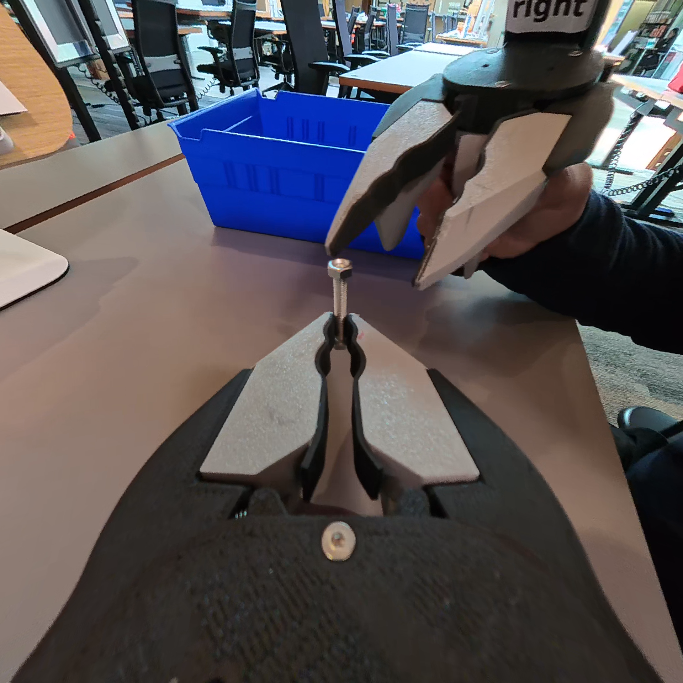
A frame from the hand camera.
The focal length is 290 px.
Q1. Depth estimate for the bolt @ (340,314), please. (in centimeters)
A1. 12.8 cm.

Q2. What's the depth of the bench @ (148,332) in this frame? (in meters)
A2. Maybe 0.232 m.

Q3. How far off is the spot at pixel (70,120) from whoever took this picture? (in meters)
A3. 0.228 m.

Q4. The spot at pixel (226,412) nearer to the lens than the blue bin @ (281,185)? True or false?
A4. True

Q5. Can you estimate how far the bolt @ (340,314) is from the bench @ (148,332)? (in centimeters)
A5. Somewhere around 18.8 cm.

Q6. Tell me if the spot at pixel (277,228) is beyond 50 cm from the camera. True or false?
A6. False

